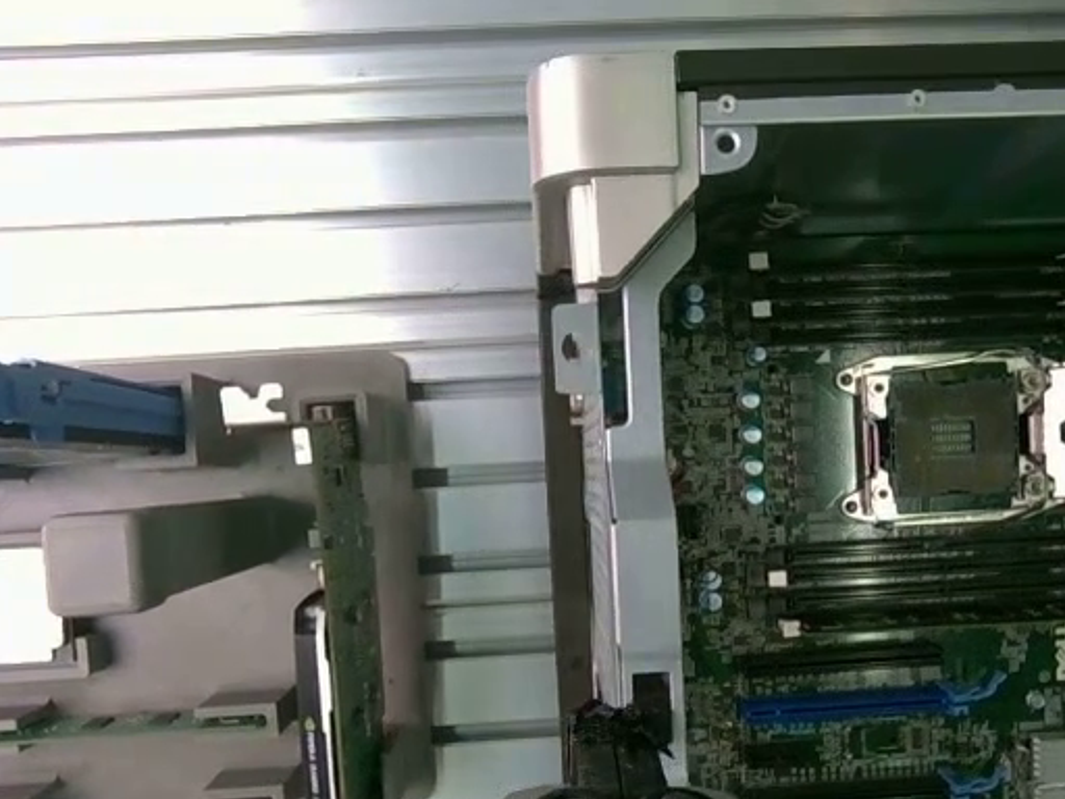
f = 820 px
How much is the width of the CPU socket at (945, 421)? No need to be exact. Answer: ~8 cm
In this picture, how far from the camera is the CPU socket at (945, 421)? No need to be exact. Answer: ~36 cm
